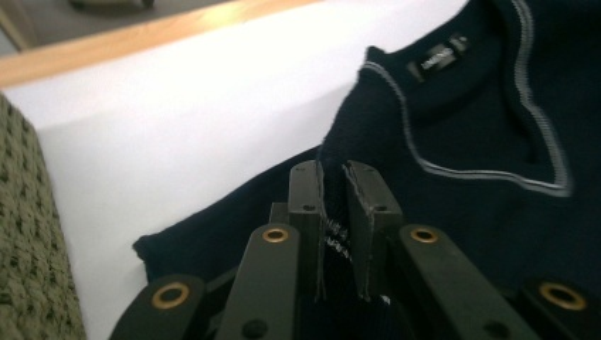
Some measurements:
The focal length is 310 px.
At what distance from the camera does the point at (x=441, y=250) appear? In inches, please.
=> 2.6 in
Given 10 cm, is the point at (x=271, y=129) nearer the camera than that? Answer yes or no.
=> no
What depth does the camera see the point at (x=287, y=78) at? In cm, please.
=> 29.9 cm
